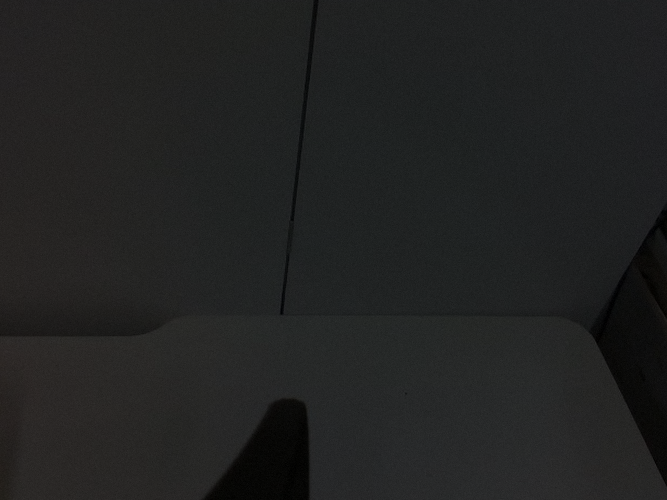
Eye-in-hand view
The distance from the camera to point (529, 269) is 0.780 m.
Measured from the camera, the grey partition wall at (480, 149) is 0.647 m away.
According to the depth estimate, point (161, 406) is 0.671 m from the camera.
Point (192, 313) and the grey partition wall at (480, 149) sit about 0.369 m from each other.
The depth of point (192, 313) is 0.765 m.
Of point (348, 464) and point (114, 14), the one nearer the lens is point (114, 14).
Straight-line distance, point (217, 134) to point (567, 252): 0.421 m.
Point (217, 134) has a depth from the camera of 0.602 m.
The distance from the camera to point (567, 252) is 0.768 m.
